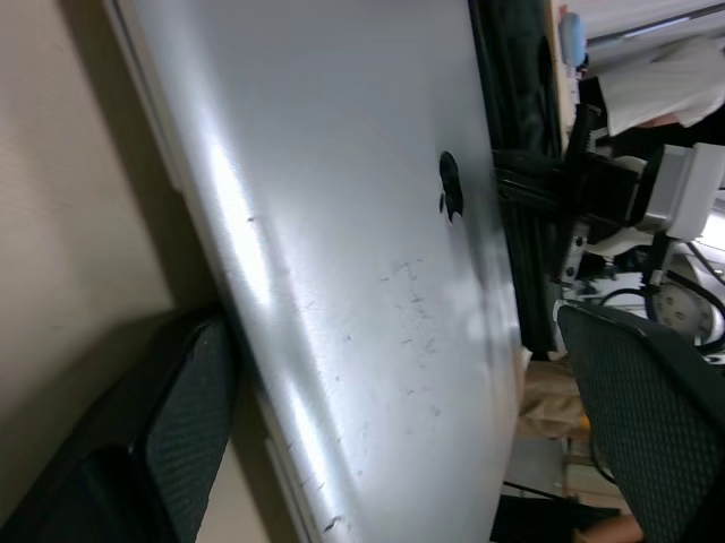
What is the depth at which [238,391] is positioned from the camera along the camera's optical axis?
0.283 ft

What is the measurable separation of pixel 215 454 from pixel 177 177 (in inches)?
1.89

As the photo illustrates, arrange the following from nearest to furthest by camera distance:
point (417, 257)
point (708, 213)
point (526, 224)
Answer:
point (417, 257) < point (708, 213) < point (526, 224)

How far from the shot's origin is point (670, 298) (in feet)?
1.024

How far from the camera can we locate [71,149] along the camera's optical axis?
0.236 ft

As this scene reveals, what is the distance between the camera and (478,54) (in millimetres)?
276

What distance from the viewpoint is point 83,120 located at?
2.89 inches

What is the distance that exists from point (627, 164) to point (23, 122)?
0.257 metres

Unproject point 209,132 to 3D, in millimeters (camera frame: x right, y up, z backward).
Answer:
(-25, 23, -73)

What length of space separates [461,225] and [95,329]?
0.492ft

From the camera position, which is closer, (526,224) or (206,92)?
(206,92)

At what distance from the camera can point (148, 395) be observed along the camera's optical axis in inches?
2.48

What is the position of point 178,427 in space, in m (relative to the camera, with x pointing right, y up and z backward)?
(-0.027, -0.023, -0.065)

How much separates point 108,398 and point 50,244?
26mm

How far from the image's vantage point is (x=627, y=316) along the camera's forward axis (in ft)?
0.270

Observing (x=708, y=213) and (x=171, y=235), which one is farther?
(x=708, y=213)

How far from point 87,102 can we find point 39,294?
0.033 m

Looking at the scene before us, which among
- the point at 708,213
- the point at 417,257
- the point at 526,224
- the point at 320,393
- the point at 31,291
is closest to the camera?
the point at 31,291

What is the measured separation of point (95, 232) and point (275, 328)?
34 millimetres

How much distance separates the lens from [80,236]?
7.2 cm

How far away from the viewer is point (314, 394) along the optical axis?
90 mm

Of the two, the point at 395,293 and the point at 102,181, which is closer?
the point at 102,181

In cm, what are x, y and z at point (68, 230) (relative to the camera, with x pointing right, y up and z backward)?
(-4.7, 0.7, -7.1)
